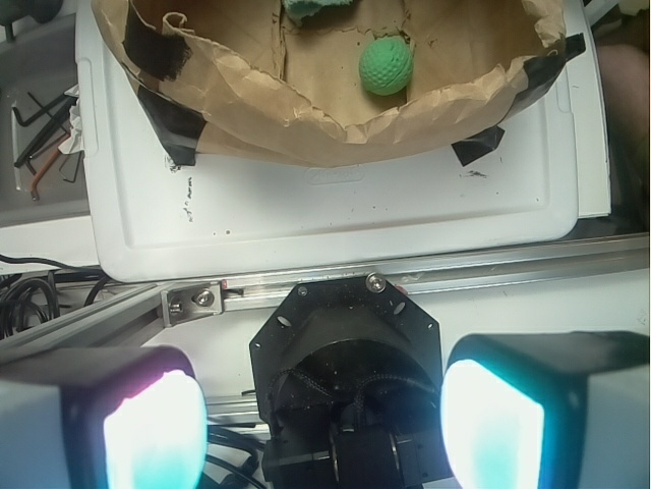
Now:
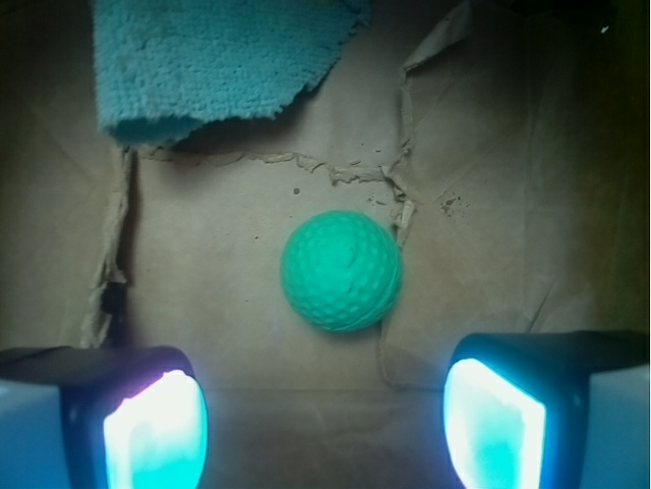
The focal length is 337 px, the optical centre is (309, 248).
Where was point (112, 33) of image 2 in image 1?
out of view
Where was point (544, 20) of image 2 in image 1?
out of view
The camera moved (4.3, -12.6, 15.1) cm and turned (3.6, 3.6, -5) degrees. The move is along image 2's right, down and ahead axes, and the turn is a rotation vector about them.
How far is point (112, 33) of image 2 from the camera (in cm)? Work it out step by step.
Match in image 1: out of view, so can't triangulate
Depth: about 8.8 cm
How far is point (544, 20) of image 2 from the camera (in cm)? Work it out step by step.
Match in image 1: out of view, so can't triangulate
Depth: about 11.2 cm
